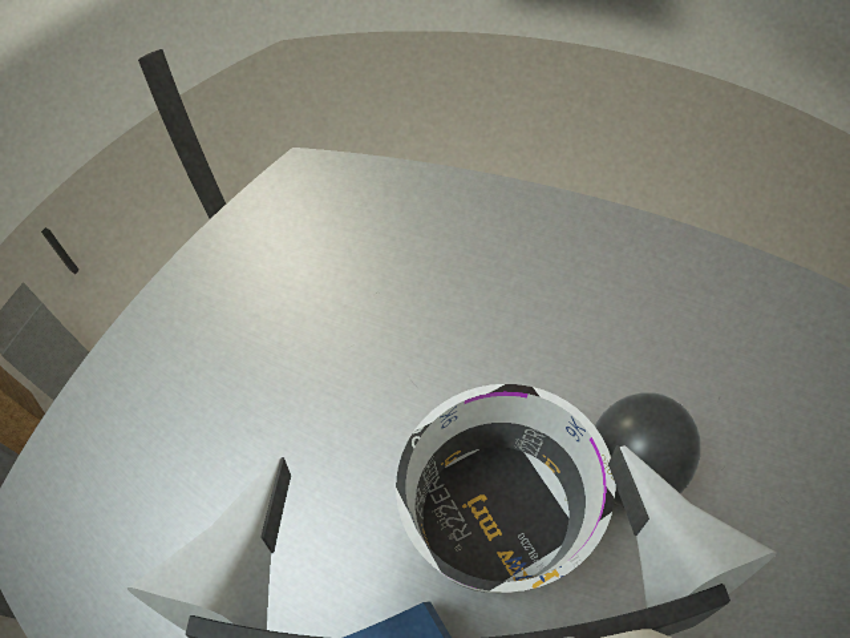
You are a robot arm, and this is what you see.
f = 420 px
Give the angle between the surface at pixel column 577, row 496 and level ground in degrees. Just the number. 89
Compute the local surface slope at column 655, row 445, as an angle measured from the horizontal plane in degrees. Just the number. 21
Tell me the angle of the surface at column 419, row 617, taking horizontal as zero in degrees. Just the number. 0
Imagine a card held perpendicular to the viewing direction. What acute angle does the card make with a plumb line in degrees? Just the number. 51
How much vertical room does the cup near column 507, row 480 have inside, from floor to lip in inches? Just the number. 2.4
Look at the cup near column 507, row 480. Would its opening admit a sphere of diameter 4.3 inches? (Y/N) N
